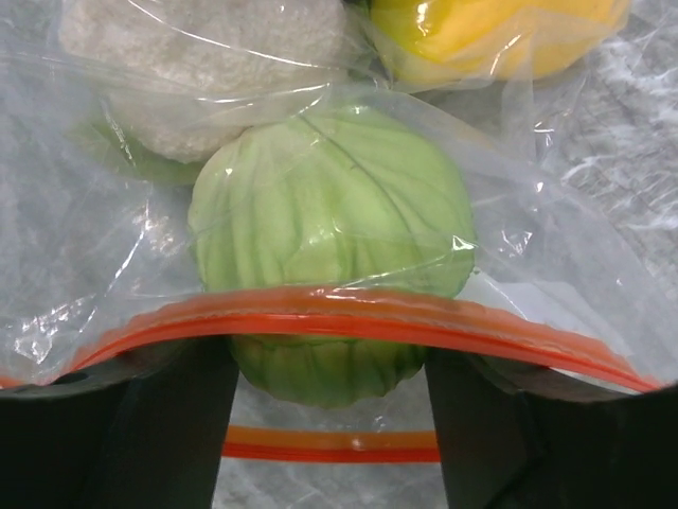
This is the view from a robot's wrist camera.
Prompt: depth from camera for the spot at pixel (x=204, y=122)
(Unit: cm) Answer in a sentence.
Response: From the viewpoint of this photo, the spot at pixel (x=204, y=122) is 13.6 cm away.

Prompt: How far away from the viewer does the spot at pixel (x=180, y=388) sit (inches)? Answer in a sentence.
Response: Along the camera's viewing axis, the spot at pixel (x=180, y=388) is 3.6 in out.

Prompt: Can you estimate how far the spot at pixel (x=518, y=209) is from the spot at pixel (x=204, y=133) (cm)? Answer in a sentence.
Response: The spot at pixel (x=204, y=133) and the spot at pixel (x=518, y=209) sit about 13.9 cm from each other.

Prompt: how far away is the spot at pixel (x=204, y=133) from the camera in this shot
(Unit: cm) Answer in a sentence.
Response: Measured from the camera, the spot at pixel (x=204, y=133) is 13.6 cm away.

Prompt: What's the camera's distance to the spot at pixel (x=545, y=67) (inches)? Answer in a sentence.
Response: From the viewpoint of this photo, the spot at pixel (x=545, y=67) is 6.3 in away.

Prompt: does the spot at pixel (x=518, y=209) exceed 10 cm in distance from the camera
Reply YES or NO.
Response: YES

